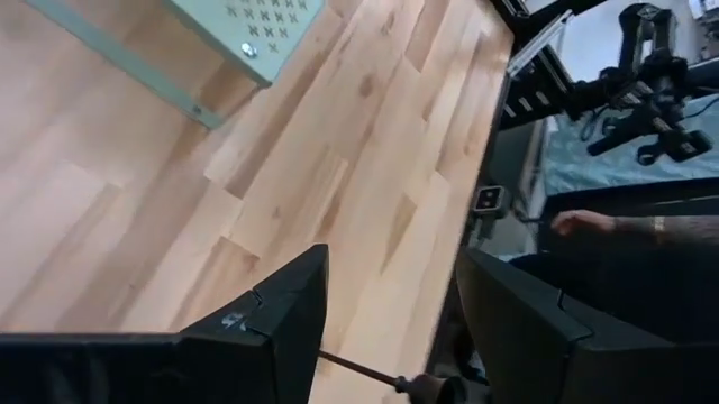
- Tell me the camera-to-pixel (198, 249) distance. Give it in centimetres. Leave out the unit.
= 33.2
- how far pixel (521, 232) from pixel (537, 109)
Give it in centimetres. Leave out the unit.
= 171.5
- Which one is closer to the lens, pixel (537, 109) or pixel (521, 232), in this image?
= pixel (537, 109)
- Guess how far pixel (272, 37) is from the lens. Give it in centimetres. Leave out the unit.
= 24.8
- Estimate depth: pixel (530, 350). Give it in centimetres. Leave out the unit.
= 6.9
